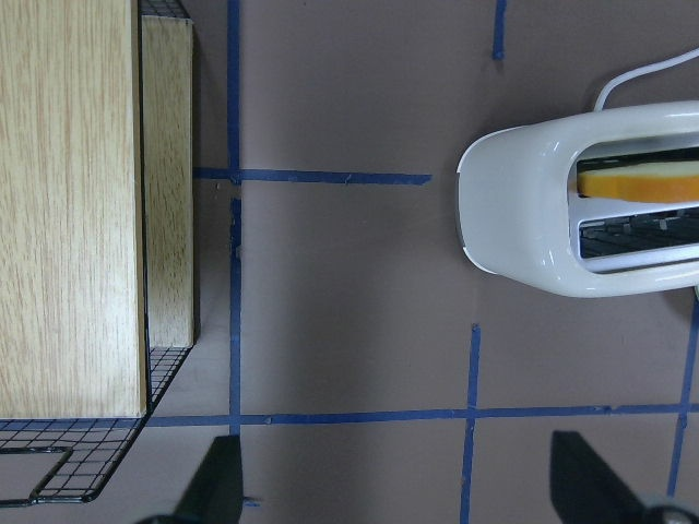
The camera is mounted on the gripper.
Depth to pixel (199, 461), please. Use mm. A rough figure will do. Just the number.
512
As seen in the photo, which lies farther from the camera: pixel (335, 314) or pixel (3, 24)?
pixel (335, 314)
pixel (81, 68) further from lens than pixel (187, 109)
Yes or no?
no
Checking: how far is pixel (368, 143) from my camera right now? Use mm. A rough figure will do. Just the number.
469
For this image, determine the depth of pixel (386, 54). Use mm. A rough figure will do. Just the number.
454
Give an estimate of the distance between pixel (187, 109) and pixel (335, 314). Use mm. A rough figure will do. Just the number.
230
